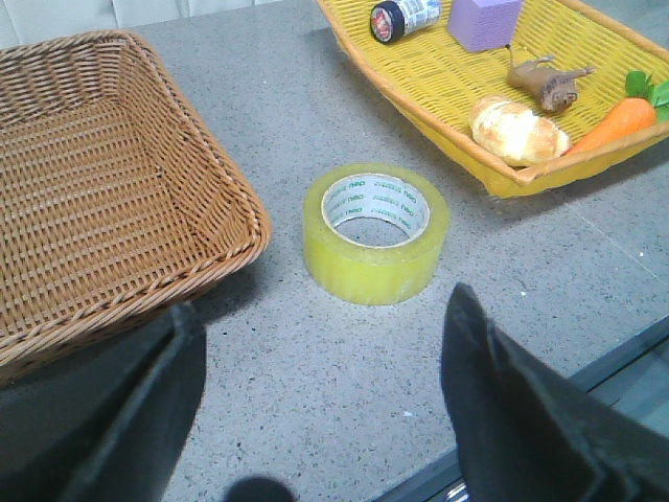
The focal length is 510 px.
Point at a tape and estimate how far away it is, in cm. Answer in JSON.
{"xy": [363, 274], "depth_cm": 35.5}
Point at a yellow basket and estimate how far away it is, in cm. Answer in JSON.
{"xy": [433, 81], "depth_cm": 59.3}
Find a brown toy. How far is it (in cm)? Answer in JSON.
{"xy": [549, 84], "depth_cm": 53.9}
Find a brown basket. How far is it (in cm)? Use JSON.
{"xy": [131, 213], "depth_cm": 41.4}
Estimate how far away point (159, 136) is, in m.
0.450
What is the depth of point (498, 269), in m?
0.410
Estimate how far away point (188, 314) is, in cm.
10.2
